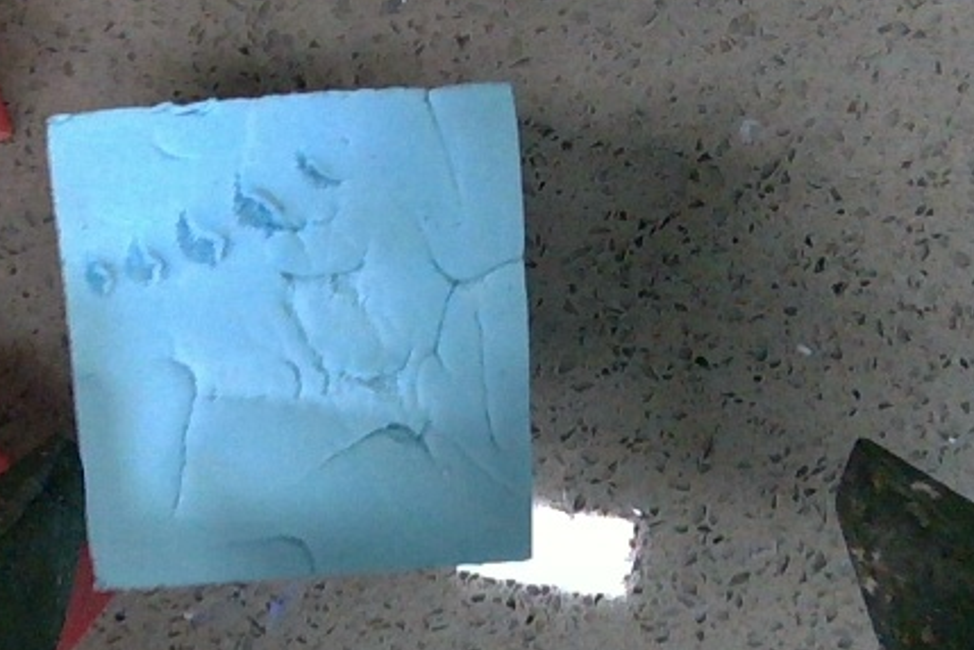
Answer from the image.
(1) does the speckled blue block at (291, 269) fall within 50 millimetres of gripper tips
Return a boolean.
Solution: true
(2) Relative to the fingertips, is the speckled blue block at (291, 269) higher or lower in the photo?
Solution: higher
